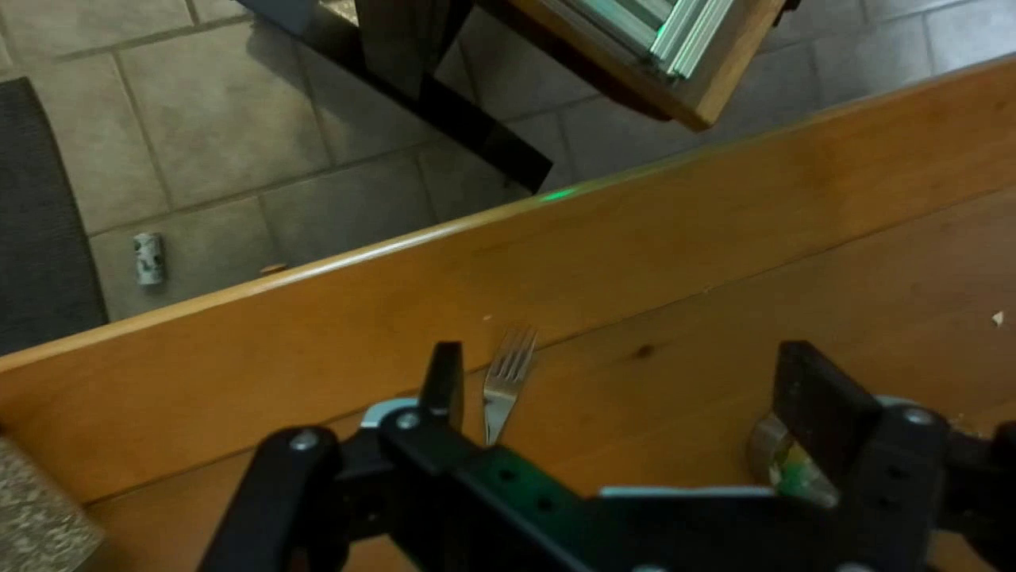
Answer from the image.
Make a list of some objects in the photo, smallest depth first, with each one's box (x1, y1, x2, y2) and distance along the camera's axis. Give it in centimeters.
brown speckled box: [0, 436, 102, 572]; 28.3 cm
silver fork: [483, 327, 537, 446]; 36.0 cm
dark gray mat: [0, 79, 108, 355]; 109.7 cm
small patterned can: [133, 233, 165, 285]; 110.7 cm

